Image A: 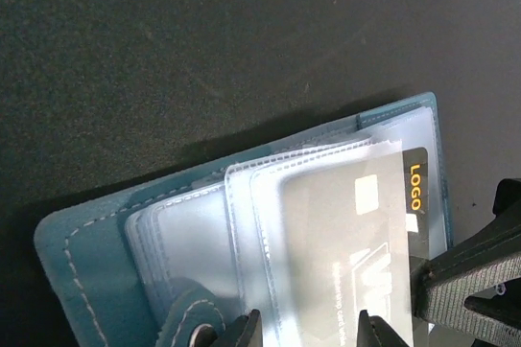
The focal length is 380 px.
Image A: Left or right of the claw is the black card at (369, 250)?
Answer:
right
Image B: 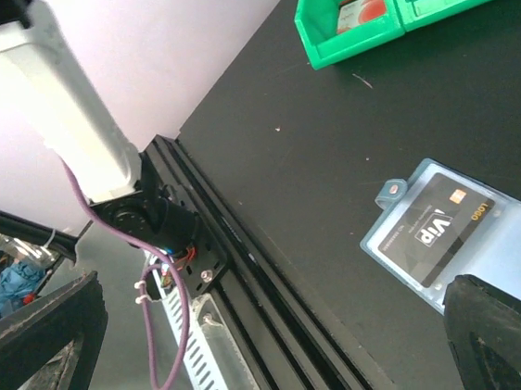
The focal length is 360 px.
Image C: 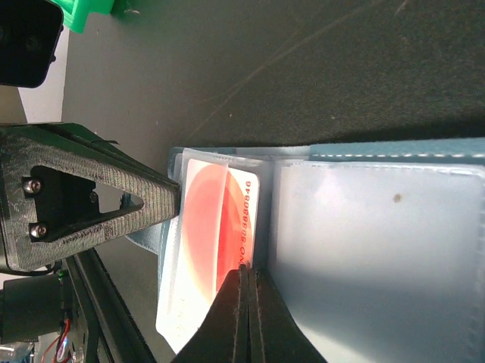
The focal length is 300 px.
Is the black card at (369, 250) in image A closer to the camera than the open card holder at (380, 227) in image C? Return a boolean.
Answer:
false
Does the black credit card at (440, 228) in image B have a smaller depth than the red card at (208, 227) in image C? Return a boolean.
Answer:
false
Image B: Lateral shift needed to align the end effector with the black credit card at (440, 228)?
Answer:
right 0.135 metres
